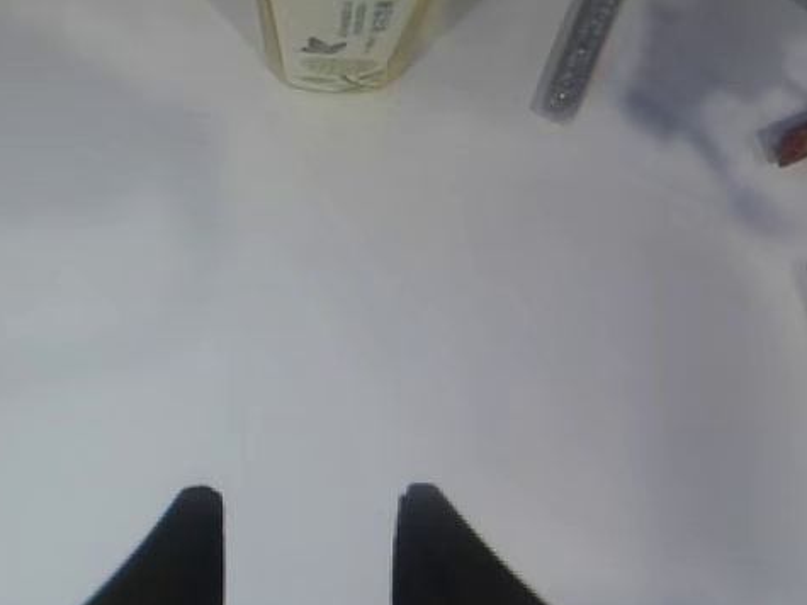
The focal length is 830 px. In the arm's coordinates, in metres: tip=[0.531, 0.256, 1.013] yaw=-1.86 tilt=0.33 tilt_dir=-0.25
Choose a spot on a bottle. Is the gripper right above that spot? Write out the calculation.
Bottle: at (344, 7)
Going straight down, the gripper lands at: (308, 374)
Offset right in the picture ≈ 0.010 m
Offset up in the picture ≈ 0.121 m
Picture right, in the arm's axes = (cos(yaw), sin(yaw)) = (cos(-1.86), sin(-1.86)) = (-0.285, -0.958)
Picture up, in the arm's axes = (-sin(yaw), cos(yaw)) = (0.958, -0.285)
Move = offset right * picture right + offset up * picture up = 0.010 * (-0.285, -0.958) + 0.121 * (0.958, -0.285) = (0.113, -0.044) m
Target = tip + move = (0.531, 0.256) + (0.113, -0.044) = (0.644, 0.212) m
Length of the move = sqrt(0.113^2 + (-0.044)^2) = 0.121 m
Lined up (within 0.02 m)? 0.121 >= 0.02, so no
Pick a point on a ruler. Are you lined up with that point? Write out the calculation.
Ruler: at (588, 24)
Going straight down, the gripper lands at: (308, 374)
Offset right in the picture ≈ 0.117 m
Offset up in the picture ≈ 0.148 m
Picture right, in the arm's axes = (cos(yaw), sin(yaw)) = (cos(-1.86), sin(-1.86)) = (-0.285, -0.958)
Picture up, in the arm's axes = (-sin(yaw), cos(yaw)) = (0.958, -0.285)
Move = offset right * picture right + offset up * picture up = 0.117 * (-0.285, -0.958) + 0.148 * (0.958, -0.285) = (0.108, -0.154) m
Target = tip + move = (0.531, 0.256) + (0.108, -0.154) = (0.639, 0.102) m
Length of the move = sqrt(0.108^2 + (-0.154)^2) = 0.188 m
Lined up (within 0.02 m)? 0.188 >= 0.02, so no
